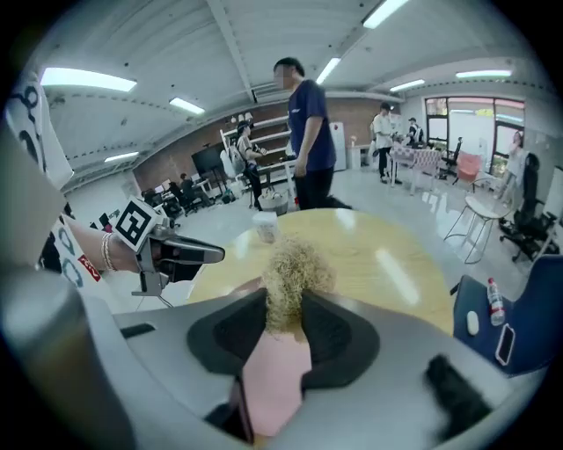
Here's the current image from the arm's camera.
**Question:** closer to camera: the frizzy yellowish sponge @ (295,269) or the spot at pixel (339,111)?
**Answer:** The nearer one is the frizzy yellowish sponge @ (295,269).

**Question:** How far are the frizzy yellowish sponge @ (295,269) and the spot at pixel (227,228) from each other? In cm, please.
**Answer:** It comes to 248.1 centimetres.

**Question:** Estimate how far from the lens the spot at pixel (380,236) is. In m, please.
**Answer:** The camera is 0.311 metres from the spot at pixel (380,236).

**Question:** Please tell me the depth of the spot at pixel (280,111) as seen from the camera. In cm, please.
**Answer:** Looks like 348.3 centimetres.

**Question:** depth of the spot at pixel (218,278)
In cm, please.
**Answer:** Roughly 32.5 centimetres from the viewpoint.

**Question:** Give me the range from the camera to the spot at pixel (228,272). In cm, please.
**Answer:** Around 33.6 centimetres.

